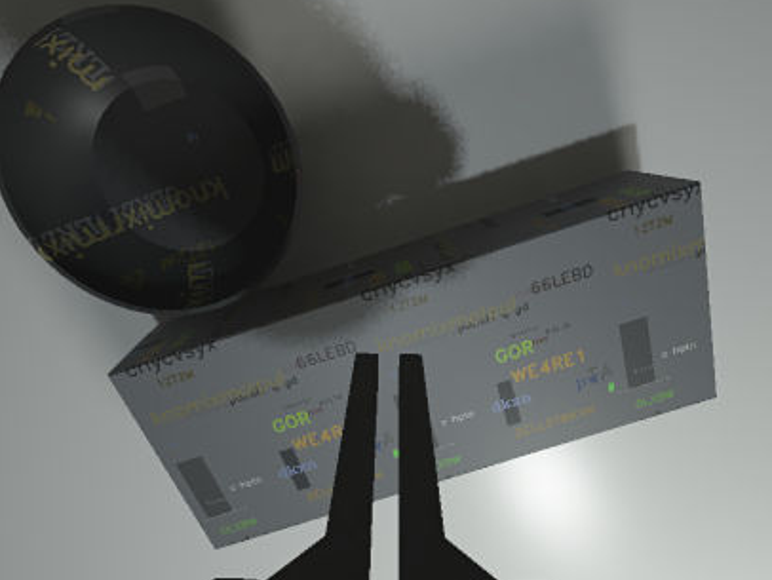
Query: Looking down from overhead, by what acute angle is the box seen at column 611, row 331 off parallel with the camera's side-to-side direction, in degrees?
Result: 18
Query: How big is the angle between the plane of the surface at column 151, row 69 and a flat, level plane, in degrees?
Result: 45
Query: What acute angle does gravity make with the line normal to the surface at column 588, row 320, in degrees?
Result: 0
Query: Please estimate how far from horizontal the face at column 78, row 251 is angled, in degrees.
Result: 64
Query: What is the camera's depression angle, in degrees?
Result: 71
